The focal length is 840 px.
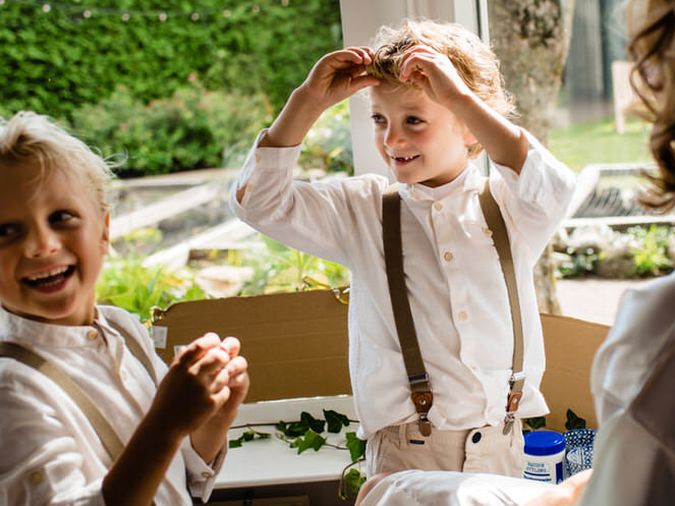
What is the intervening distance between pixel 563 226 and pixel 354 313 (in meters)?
0.66

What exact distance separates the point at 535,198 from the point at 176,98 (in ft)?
3.60

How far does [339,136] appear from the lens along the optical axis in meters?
2.16

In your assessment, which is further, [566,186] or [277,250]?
[277,250]

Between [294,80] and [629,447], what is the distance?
1.55 metres

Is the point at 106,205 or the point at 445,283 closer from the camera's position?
the point at 106,205

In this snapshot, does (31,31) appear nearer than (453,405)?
No

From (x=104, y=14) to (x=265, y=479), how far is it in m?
1.20

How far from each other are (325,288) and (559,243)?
0.58m

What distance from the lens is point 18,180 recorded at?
107cm

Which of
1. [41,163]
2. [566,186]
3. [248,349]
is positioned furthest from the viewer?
[248,349]

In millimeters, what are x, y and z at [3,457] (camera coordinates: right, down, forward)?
(-374, 230, 996)

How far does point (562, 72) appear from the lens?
77.2 inches

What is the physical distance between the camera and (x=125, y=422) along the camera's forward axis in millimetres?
1152

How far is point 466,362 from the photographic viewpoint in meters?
1.52

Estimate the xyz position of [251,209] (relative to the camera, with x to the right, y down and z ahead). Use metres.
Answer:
(-0.15, -0.08, 1.56)

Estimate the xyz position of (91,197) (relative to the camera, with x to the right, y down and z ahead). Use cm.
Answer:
(-32, -7, 114)

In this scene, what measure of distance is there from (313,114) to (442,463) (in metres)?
0.68

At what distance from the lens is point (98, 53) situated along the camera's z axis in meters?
2.18

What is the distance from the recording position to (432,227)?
157cm

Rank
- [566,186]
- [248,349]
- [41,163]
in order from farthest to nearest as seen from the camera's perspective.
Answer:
1. [248,349]
2. [566,186]
3. [41,163]

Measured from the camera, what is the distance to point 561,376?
1781mm

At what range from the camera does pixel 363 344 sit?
159 centimetres
